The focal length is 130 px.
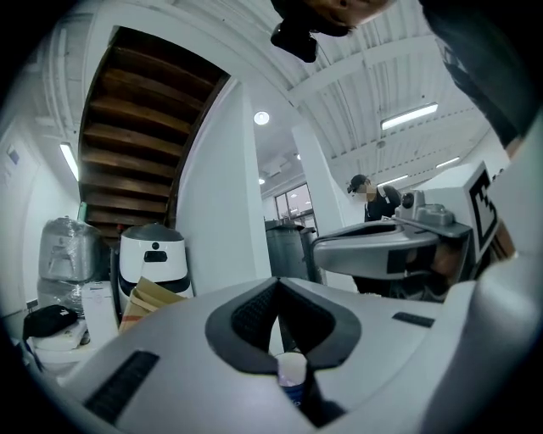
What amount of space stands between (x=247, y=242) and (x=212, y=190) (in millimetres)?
525

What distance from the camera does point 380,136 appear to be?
6.251ft

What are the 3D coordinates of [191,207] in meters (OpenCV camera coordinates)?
(-0.810, -0.098, 1.154)

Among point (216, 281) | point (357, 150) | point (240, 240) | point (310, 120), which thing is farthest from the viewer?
point (357, 150)

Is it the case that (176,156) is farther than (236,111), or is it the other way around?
(176,156)

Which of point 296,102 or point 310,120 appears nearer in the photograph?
point 296,102

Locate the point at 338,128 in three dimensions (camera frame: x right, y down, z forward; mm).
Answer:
(1131, -1536, 1817)

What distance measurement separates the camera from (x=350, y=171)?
3248mm

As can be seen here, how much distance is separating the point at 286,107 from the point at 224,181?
1248 millimetres

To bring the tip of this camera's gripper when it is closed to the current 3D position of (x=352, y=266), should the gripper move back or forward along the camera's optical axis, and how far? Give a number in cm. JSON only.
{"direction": "back", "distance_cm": 2.8}

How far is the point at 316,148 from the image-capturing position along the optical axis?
1.27 m

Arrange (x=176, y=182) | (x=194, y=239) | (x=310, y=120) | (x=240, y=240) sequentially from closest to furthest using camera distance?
(x=240, y=240)
(x=194, y=239)
(x=176, y=182)
(x=310, y=120)

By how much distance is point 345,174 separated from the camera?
3.37 meters

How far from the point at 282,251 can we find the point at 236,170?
593 mm

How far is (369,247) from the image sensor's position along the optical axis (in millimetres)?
74

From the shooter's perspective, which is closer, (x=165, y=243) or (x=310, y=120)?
(x=165, y=243)

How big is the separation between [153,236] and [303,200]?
17.420ft

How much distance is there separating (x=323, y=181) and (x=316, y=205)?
0.25 m

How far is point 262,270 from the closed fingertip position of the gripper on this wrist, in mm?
446

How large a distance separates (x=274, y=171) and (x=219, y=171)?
192.04 inches

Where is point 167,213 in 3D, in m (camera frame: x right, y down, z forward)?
(-1.416, -0.052, 1.450)

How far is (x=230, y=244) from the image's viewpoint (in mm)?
625

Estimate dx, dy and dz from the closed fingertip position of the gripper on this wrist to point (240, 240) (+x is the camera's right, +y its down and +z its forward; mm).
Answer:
(-155, 54, 463)

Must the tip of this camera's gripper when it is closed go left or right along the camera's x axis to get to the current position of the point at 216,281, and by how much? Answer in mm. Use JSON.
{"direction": "left", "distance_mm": 349}

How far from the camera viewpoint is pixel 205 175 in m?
0.98

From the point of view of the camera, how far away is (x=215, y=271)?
2.355 feet

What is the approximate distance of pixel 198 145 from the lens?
1.33 meters
